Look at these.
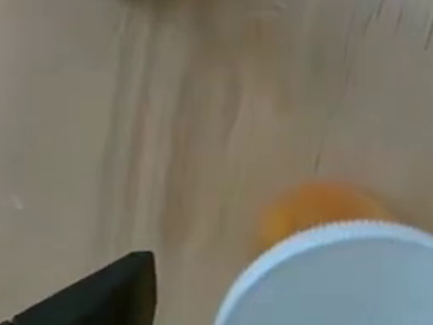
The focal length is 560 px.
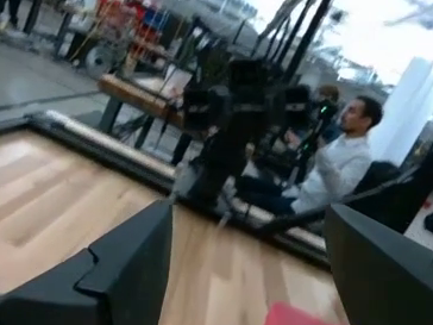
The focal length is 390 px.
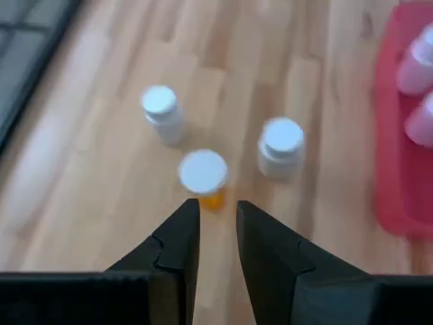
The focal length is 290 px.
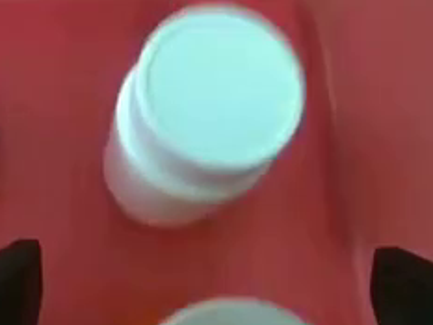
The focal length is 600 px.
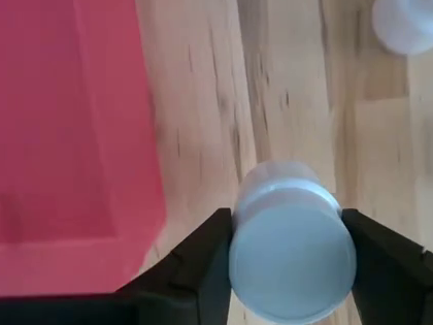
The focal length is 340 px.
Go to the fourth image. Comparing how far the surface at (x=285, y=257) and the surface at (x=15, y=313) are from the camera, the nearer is the surface at (x=15, y=313).
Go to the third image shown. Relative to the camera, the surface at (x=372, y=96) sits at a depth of 36.9 cm.
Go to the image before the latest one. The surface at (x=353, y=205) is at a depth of 20.2 cm.
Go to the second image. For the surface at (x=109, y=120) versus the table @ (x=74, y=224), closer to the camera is the table @ (x=74, y=224).
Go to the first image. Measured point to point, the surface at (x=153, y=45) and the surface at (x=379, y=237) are 8.4 cm apart.
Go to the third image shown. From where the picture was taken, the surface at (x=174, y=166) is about 35.3 cm away.
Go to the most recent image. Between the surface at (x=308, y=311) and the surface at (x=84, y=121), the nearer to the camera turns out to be the surface at (x=308, y=311).
